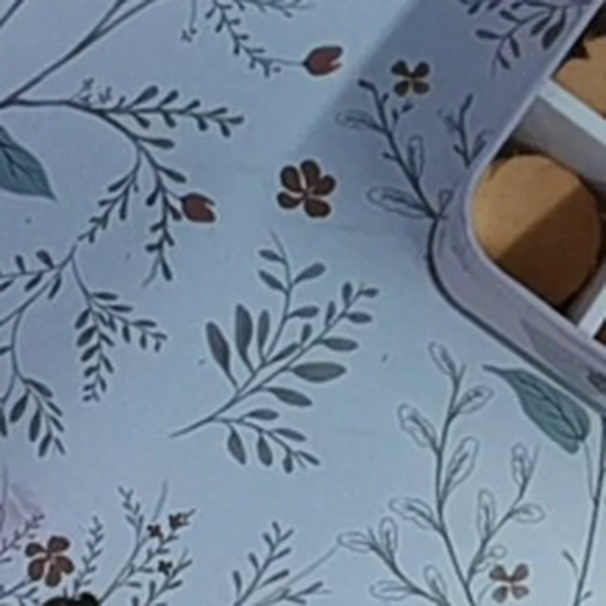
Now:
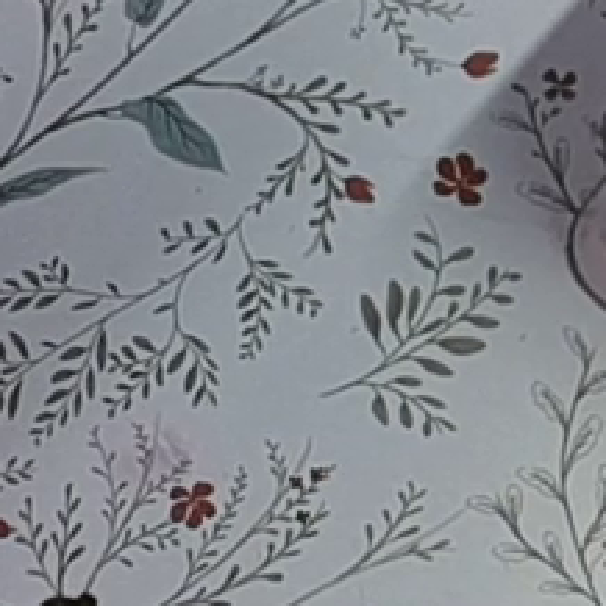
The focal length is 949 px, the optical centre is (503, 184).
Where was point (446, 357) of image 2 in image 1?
[302, 385]
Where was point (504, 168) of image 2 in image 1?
[353, 173]
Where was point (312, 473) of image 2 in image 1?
[171, 520]
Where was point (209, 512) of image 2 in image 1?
[68, 568]
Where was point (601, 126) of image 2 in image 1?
[458, 120]
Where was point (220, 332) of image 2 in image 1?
[62, 373]
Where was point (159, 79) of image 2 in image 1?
out of view
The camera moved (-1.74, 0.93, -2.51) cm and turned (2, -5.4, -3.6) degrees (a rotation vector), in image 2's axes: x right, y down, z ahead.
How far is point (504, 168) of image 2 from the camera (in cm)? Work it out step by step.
In image 1: (353, 173)
Lens distortion: small
Without the rotation = (353, 173) rotated by (-2, 5.4, 3.6) degrees = (443, 200)
Parallax in x = 443 - 504 = -61 px
Pixels from centre = 443 - 503 = -60 px
Depth = (focal length * move right - pixels from centre * move ahead) / parallax = (949 * (-1.74) - (-60) * (-2.51)) / (-61) = (-1651.26 - 150.6) / (-61) = -1801.86 / (-61) = 29.5 cm
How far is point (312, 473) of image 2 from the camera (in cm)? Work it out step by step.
In image 1: (171, 520)
Lens distortion: too large to triangulate
Depth ~ 26.4 cm
